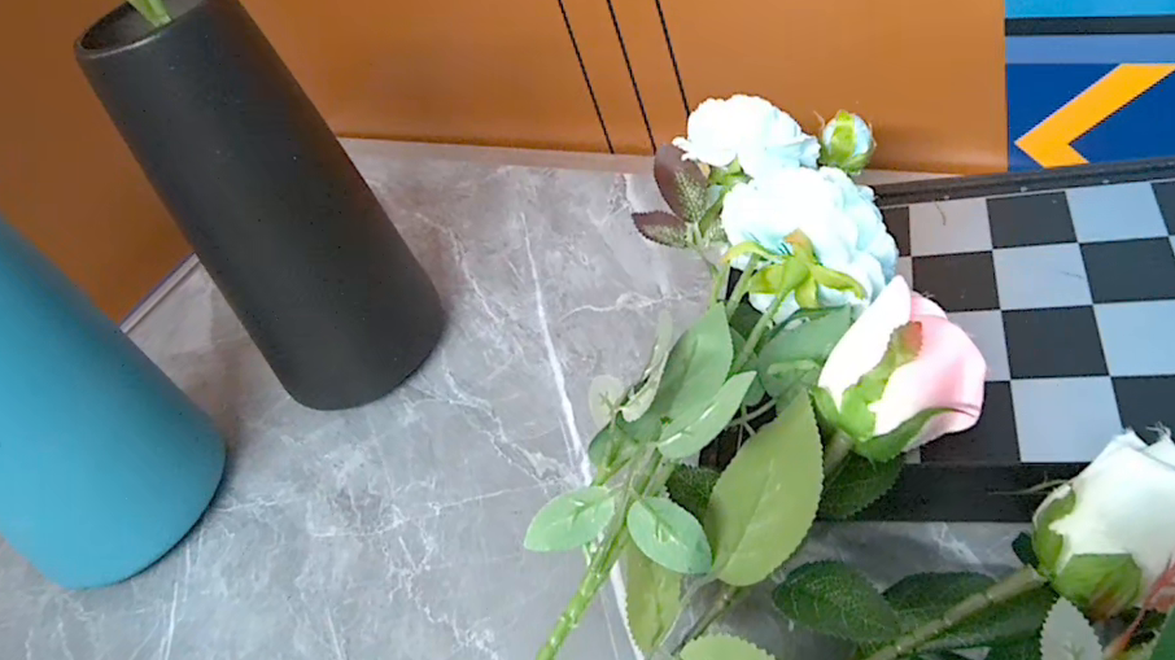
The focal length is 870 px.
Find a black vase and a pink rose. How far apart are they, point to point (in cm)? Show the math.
Black vase: at (326, 284), depth ~ 44.0 cm
Pink rose: at (904, 366), depth ~ 30.8 cm
Difference in the image plane ~ 25.8 cm
Depth difference = 44.0 - 30.8 = 13.2 cm
Total distance = sqrt(difference in the image plane**2 + depth difference**2) = sqrt(25.8**2 + 13.2**2) = 29.0 cm
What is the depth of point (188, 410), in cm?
46.2
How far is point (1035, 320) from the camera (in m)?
0.361
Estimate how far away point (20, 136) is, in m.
0.617
